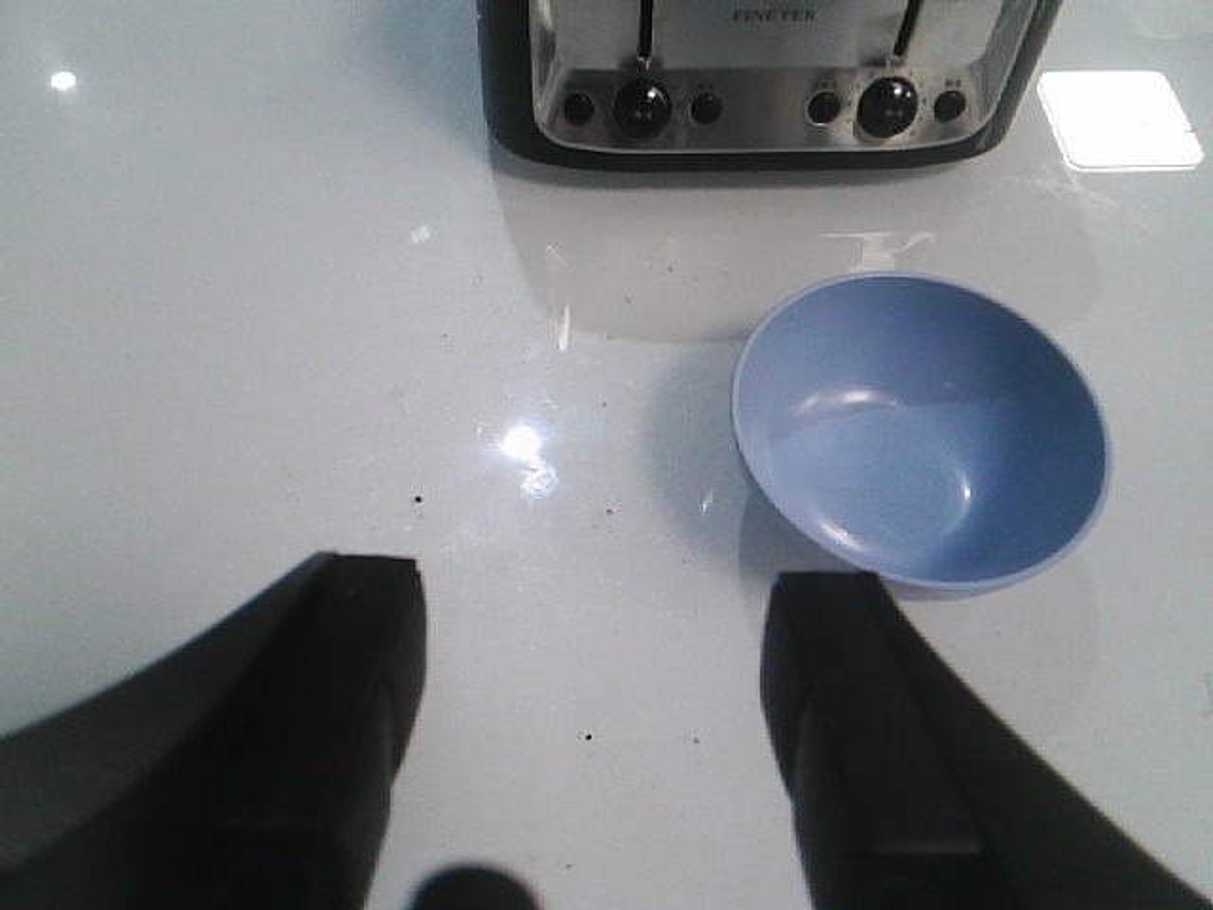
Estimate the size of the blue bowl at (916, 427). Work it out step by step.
True size ≈ 13.2 cm
Edges: (755, 332), (1085, 530)
Size in pixels = √((1085 - 755)² + (530 - 332)²) = 385 px
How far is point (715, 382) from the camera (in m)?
0.411
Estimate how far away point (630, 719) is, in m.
0.330
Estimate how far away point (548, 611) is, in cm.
35.2
